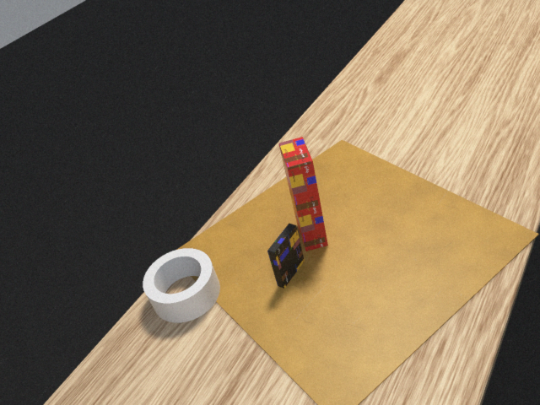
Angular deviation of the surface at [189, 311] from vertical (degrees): 0
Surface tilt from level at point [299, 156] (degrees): 0
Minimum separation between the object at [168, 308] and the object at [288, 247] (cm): 9.4
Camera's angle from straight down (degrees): 50
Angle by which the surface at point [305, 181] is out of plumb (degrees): 0
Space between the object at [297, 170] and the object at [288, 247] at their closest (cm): 1.9
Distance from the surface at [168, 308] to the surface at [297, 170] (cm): 28.0
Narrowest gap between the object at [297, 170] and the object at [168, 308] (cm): 14.9
